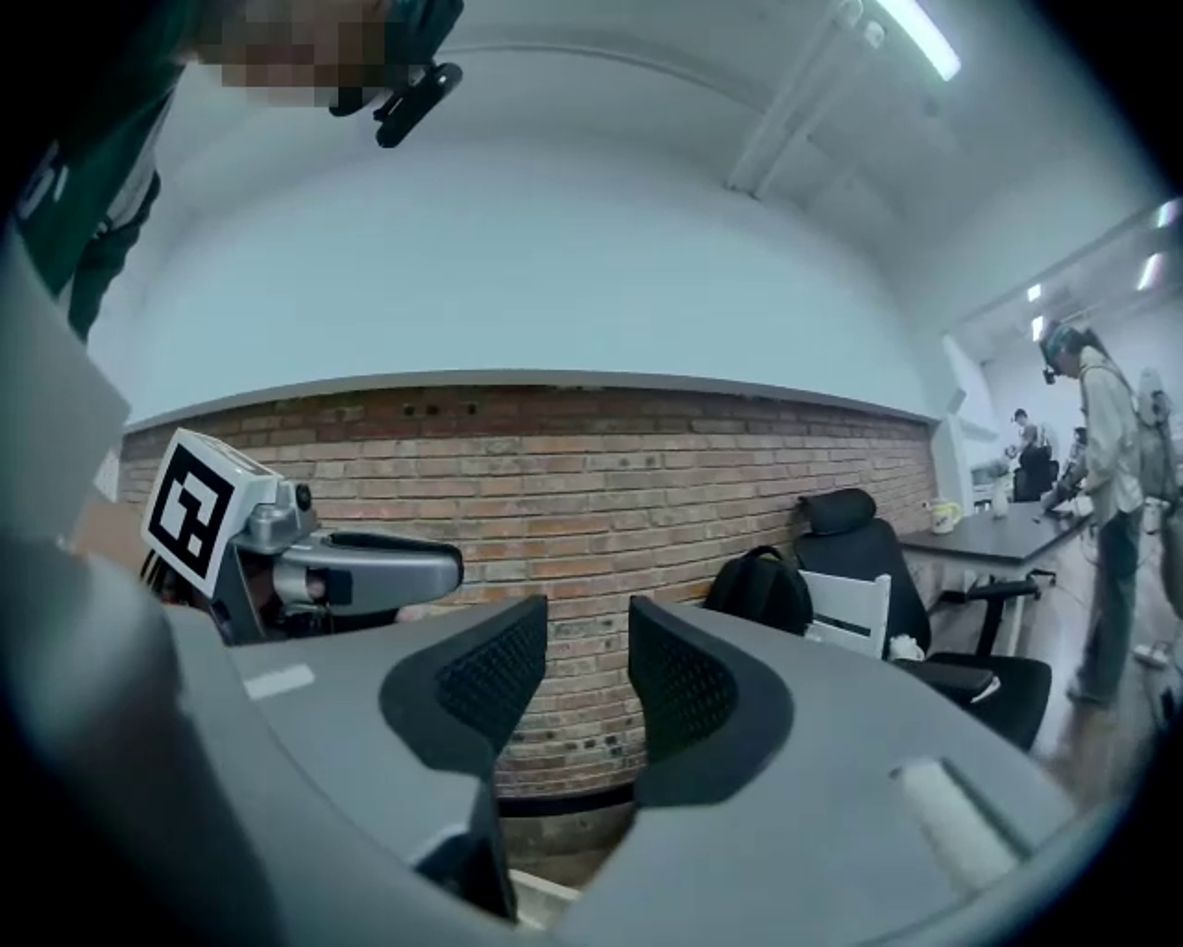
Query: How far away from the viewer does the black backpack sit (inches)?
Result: 22.6 in
